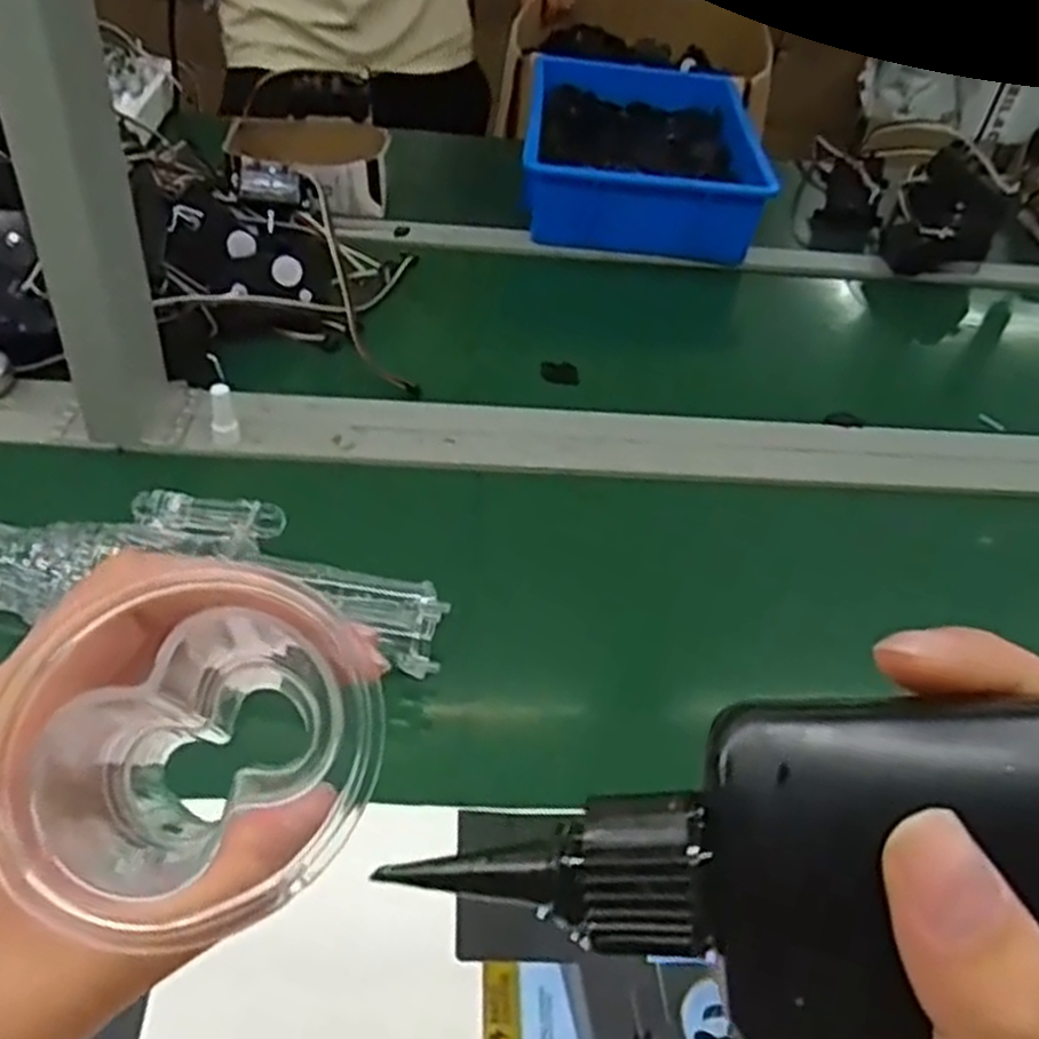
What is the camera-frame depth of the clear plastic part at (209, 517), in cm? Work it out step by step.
Opposite edges: (131, 506), (286, 524)
Actual size across the line of sight ~ 9.9 cm
Size in the image = sqrt((286 - 131)**2 + (524 - 506)**2) = 156 px
Focal length ~ 920 px
Depth = focal length * actual size / size in the image = 920 * 9.9 / 156 = 58.4 cm
